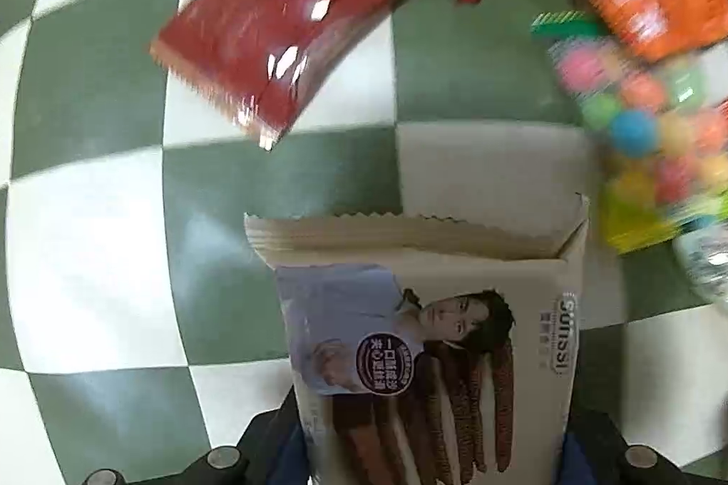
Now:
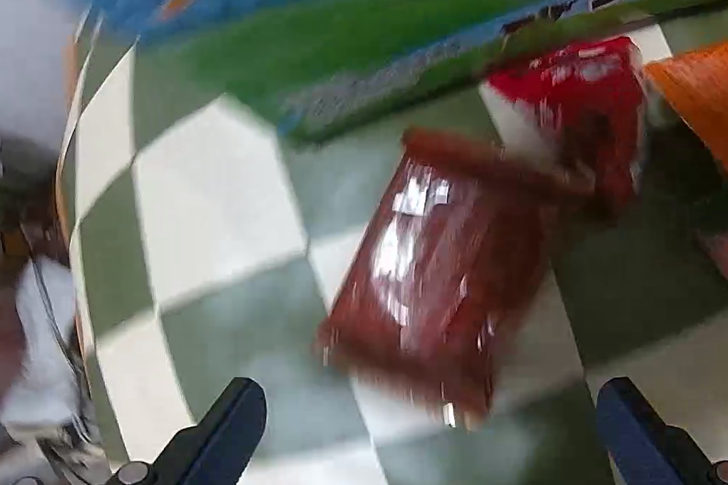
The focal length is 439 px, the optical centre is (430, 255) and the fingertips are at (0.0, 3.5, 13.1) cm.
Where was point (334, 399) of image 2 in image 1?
[146, 98]
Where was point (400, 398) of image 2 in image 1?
[205, 104]
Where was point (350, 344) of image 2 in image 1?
[176, 49]
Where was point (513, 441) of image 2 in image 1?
[303, 170]
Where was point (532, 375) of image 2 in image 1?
[340, 112]
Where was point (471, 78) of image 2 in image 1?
out of view
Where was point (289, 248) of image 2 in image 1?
out of view
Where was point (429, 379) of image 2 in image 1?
[235, 91]
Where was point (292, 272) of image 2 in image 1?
out of view
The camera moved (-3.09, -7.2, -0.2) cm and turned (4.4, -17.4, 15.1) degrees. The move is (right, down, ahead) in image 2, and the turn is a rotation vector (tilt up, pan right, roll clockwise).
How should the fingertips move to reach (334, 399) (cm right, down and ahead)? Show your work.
Same point in image 1: (146, 98)
Lens distortion: too large to triangulate
Depth by eye ≈ 15.1 cm
Right of the camera ≈ -3.5 cm
Down from the camera ≈ 5.2 cm
From the fingertips = (right, down, depth) - fingertips = (-3.5, 5.2, 15.1) - (0.0, 3.5, 13.1) = (-3.5, 1.7, 2.0) cm
Would closing now pinch that exact spot? no
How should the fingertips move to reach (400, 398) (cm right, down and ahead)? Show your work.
Same point in image 1: (205, 104)
Lens distortion: noticeable, but triangulation still works here
Without the rotation = (205, 104) rotated by (-4.4, 17.4, -15.1) degrees = (333, 194)
Disparity in y = 194 - 398 = -204 px
Pixels from centre = 194 - 255 = -61 px
Depth = (focal length × move down - pixels from centre × move ahead) / disparity = (439 × (-7.2) - (-61) × (-0.2)) / (-204) = (-3160.8 - 12.2) / (-204) = -3173 / (-204) = 15.6 cm
Right of the camera ≈ -1.1 cm
Down from the camera ≈ 5.2 cm
From the fingertips = (right, down, depth) - fingertips = (-1.1, 5.2, 15.6) - (0.0, 3.5, 13.1) = (-1.1, 1.7, 2.5) cm
Would closing now pinch that exact spot? no
